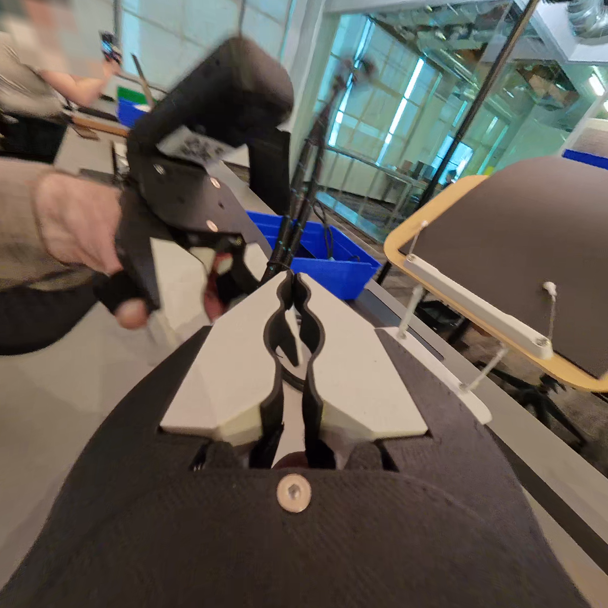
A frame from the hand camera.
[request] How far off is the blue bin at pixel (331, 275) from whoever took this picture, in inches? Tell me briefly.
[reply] The blue bin at pixel (331, 275) is at a depth of 22.1 in.
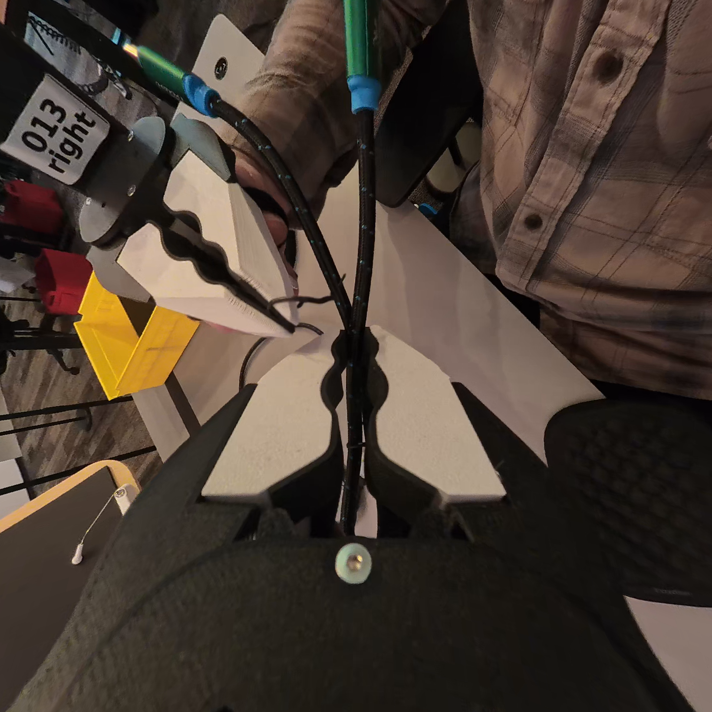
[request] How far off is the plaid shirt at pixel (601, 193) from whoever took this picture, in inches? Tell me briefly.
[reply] The plaid shirt at pixel (601, 193) is at a depth of 7.4 in.
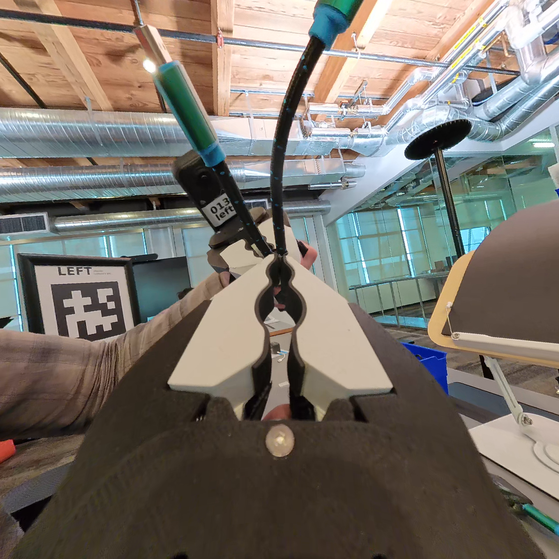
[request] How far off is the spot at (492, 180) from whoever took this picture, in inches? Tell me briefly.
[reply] The spot at (492, 180) is at a depth of 170.4 in.
